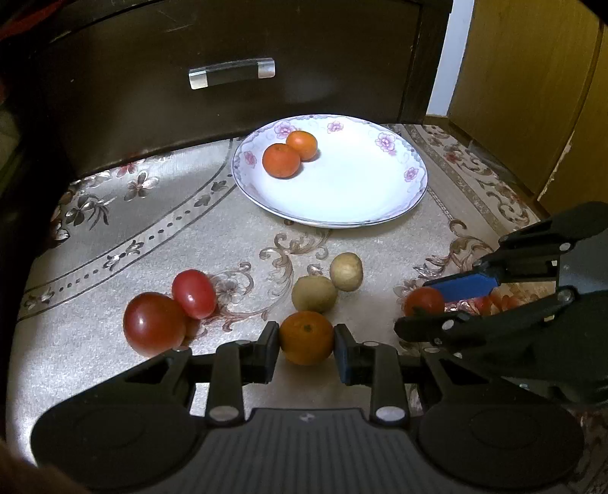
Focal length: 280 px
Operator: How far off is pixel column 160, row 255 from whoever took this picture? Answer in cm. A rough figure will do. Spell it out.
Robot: twenty-one centimetres
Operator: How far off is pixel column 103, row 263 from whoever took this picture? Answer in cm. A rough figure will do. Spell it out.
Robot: twenty centimetres
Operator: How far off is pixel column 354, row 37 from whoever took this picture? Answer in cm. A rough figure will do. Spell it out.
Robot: twenty-four centimetres
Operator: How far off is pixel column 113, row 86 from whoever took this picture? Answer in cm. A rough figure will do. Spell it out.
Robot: twenty centimetres
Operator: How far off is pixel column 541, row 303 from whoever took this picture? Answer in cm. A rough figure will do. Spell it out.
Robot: nine centimetres
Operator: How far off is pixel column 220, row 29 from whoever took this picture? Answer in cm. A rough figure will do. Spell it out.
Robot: twenty centimetres
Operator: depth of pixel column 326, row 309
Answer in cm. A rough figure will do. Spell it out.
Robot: eighteen centimetres
